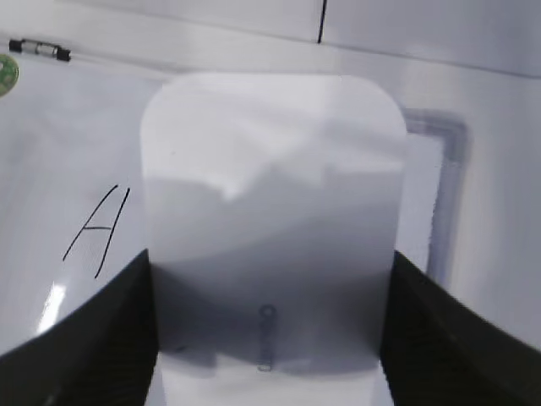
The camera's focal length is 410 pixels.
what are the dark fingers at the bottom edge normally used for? they're gripper fingers, used for grabbing and holding things.
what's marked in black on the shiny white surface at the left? a handwritten letter a
What distance separates the spot at pixel [374, 165] from the camera, in mm? Leave out the unit. 95
The spot at pixel [49, 40] and the spot at [270, 194]: which of them is farther from the lens? spot at pixel [49, 40]
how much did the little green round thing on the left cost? can't tell its price from a photo.
quick q: the spot at pixel [286, 246] farther from cam than the spot at pixel [88, 334]? True or false? True
